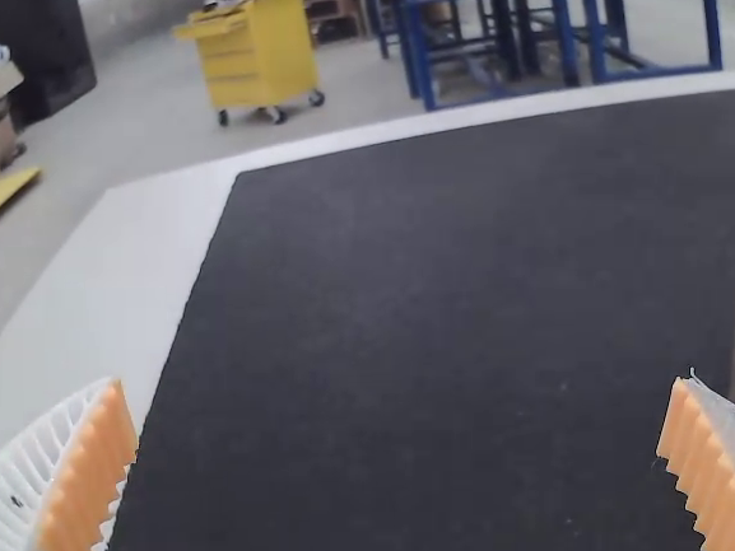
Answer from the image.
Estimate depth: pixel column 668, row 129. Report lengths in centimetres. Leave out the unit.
82
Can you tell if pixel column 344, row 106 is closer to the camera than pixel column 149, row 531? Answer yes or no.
No
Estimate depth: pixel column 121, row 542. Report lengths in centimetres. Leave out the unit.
37
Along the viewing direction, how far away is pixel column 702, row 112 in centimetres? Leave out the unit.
86
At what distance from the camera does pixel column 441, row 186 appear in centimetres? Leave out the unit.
78
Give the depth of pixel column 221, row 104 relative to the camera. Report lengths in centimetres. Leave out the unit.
436
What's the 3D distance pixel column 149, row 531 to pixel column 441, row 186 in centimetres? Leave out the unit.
52
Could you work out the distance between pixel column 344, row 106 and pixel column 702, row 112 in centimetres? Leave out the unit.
348
